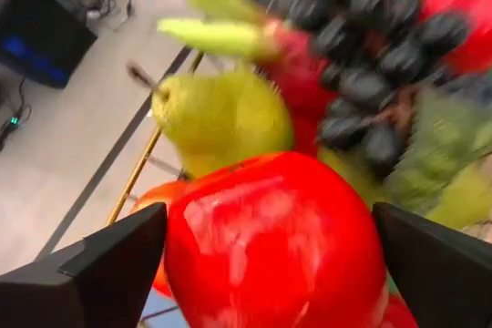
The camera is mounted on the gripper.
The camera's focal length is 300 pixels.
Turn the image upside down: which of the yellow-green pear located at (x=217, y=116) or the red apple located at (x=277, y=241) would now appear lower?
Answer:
The yellow-green pear
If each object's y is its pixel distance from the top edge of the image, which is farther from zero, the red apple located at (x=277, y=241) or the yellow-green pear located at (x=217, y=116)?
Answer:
The red apple
